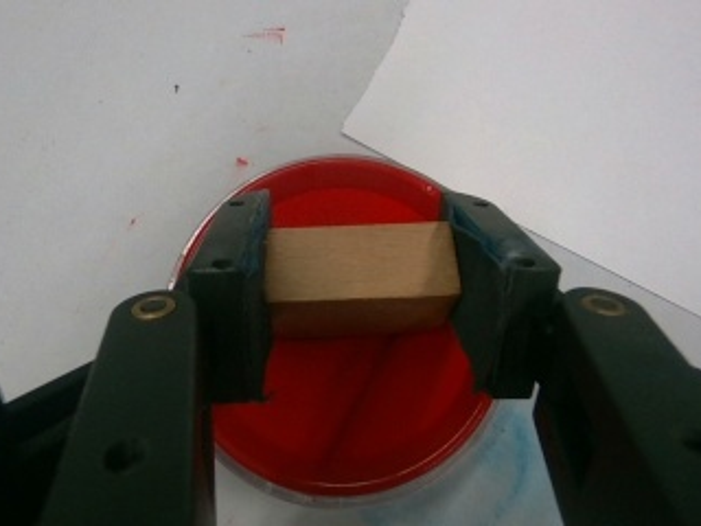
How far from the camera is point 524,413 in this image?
0.115 meters

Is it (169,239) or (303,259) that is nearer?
(303,259)

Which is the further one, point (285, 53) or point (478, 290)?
point (285, 53)

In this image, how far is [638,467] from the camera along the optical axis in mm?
48

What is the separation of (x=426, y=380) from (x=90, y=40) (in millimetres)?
141

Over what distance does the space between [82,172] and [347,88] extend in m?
0.080

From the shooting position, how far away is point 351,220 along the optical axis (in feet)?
0.373

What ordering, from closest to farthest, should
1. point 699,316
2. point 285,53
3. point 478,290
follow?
point 478,290 < point 699,316 < point 285,53

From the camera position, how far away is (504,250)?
2.96 inches

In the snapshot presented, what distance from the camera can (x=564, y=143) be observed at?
133mm

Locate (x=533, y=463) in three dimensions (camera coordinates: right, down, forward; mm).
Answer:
(42, 47, 112)

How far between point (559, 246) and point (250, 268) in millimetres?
87

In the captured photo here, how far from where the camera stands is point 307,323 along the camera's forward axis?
0.090 metres

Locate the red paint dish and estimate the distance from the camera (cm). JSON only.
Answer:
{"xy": [349, 439], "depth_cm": 10.0}

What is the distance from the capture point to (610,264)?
124 mm

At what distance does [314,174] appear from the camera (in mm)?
116

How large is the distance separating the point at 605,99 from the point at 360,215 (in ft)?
0.266

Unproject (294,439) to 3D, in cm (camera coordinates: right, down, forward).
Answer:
(-1.2, 3.7, 10.0)
